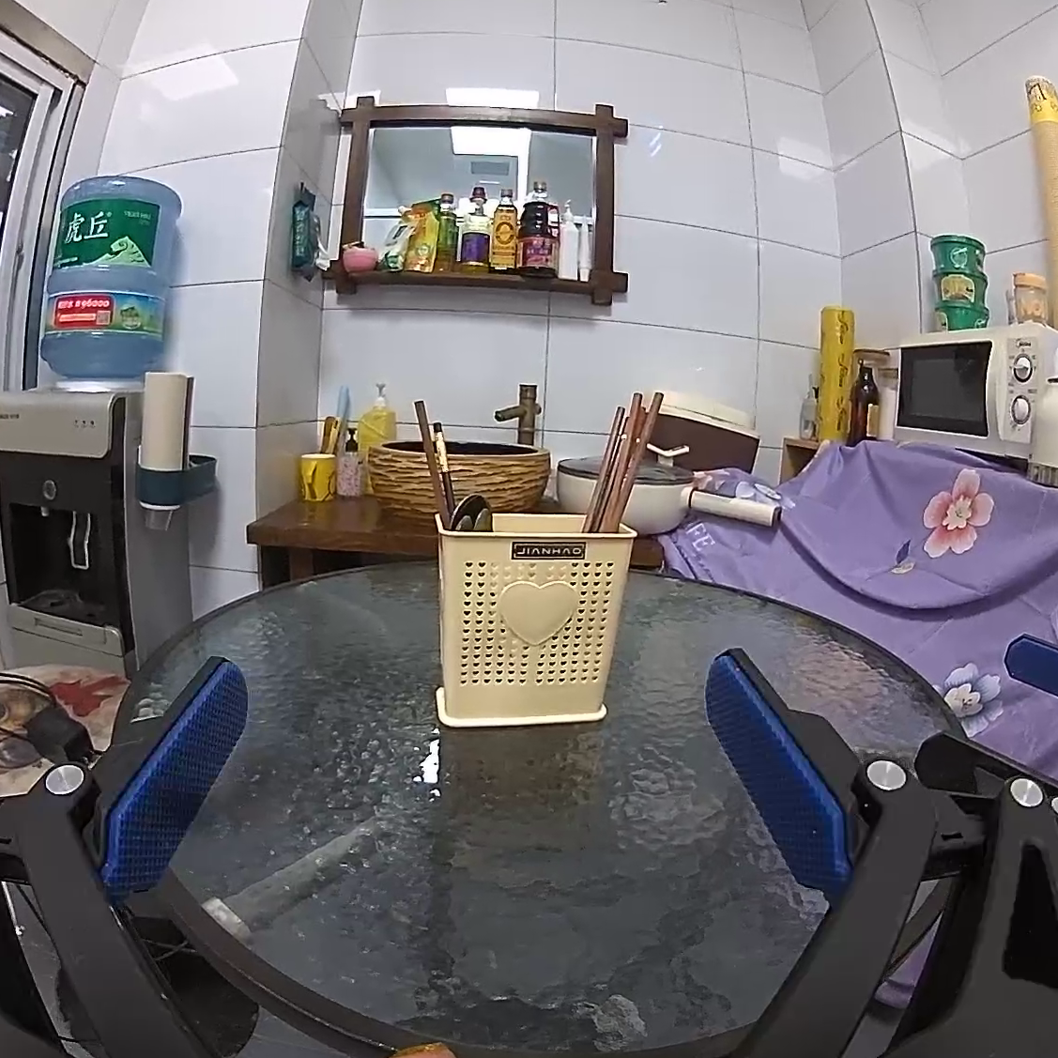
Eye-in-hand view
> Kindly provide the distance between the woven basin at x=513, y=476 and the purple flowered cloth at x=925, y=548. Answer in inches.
31.5
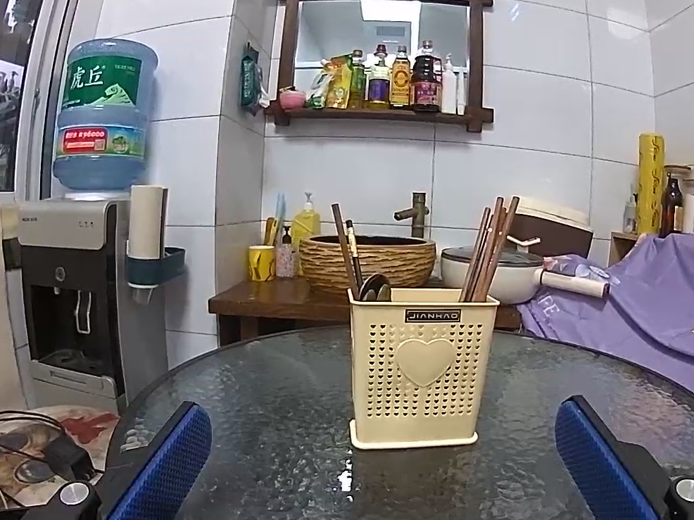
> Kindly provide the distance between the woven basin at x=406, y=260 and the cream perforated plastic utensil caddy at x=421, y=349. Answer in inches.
27.7
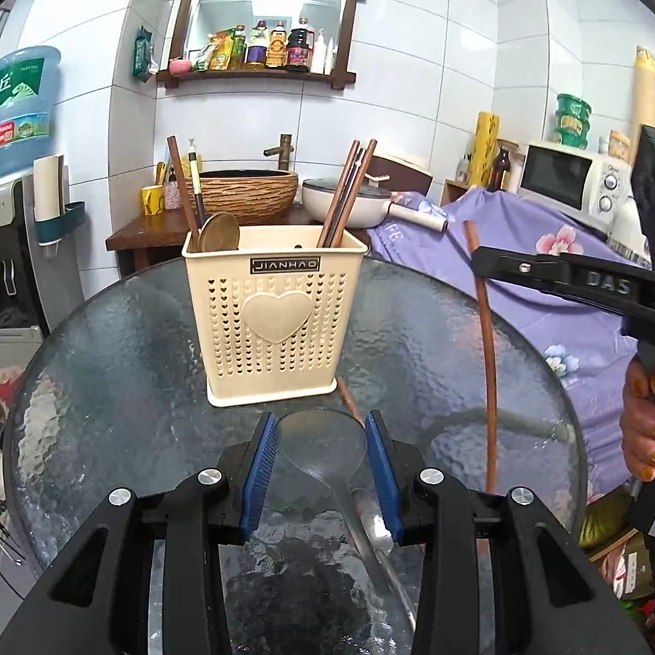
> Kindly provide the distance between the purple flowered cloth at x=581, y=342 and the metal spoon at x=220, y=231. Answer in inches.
31.0
